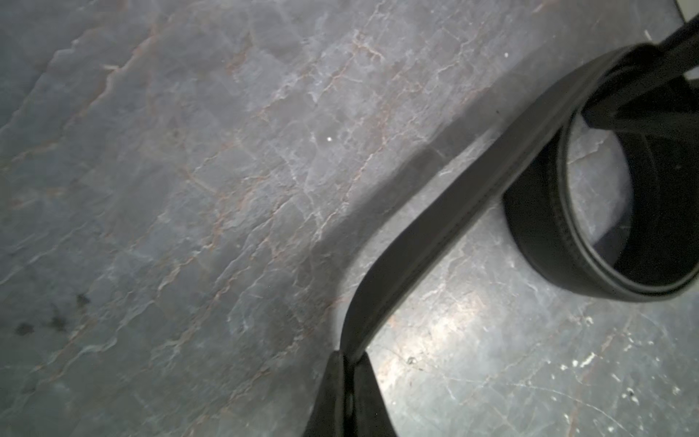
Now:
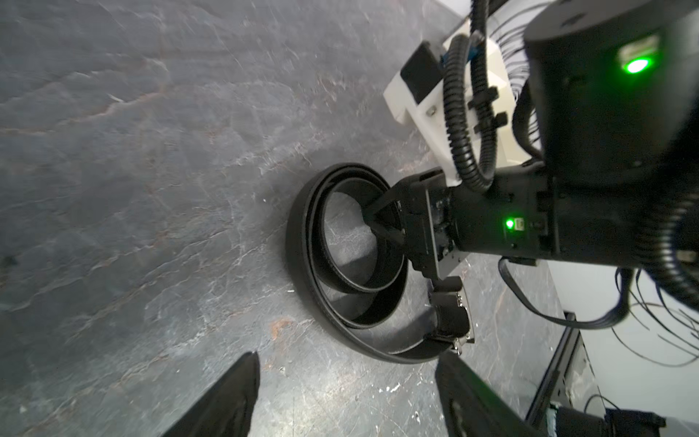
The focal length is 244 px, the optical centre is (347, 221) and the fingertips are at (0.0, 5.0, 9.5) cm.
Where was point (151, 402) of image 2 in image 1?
[267, 422]
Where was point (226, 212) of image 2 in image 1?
[284, 172]
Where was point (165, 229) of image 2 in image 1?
[219, 218]
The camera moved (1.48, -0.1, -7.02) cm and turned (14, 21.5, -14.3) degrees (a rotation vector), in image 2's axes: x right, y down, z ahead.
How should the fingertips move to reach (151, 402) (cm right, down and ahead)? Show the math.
Match in image 1: (267, 422)
Lens distortion: small
Without the rotation = (267, 422) rotated by (-14, -21.5, 14.3) degrees = (-18, 597)
Disparity in y = 597 − 402 = 195 px
Pixels from centre = 597 − 221 = 376 px
Depth = (focal length × move down − pixels from centre × move ahead) ÷ disparity = (244 × (-0.1) − 376 × (-7.02)) ÷ 195 = (-24.4 − (-2639.52)) ÷ 195 = 2615.12 ÷ 195 = 13.4 cm
Right of the camera ≈ -10.8 cm
Down from the camera ≈ 9.3 cm
Offset = (right, down, depth) − fingertips = (-10.8, 9.3, 13.4) − (0.0, 5.0, 9.5) = (-10.8, 4.3, 3.9) cm
If I closed now, would that point be between the fingertips? no
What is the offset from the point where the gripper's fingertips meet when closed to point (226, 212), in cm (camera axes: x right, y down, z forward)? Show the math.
Match in image 1: (284, 172)
Lens distortion: small
Without the rotation = (284, 172) rotated by (-14, -21.5, 14.3) degrees = (184, 200)
Disparity in x = 184 − 226 = -42 px
Pixels from centre = 184 − 347 = -163 px
Depth = (focal length × move right − pixels from centre × move ahead) ÷ disparity = (244 × 1.48 − (-163) × (-7.02)) ÷ (-42) = (361.12 − 1144.26) ÷ (-42) = -783.14 ÷ (-42) = 18.6 cm
Right of the camera = (x − centre x) × depth ÷ focal length = (226 − 347) × 18.6 ÷ 244 = -9.2 cm
Down from the camera = (y − centre y) × depth ÷ focal length = (212 − 221) × 18.6 ÷ 244 = -0.7 cm
Offset = (right, down, depth) − fingertips = (-9.2, -0.7, 18.6) − (0.0, 5.0, 9.5) = (-9.2, -5.7, 9.1) cm
If I closed now, would that point be between the fingertips? no
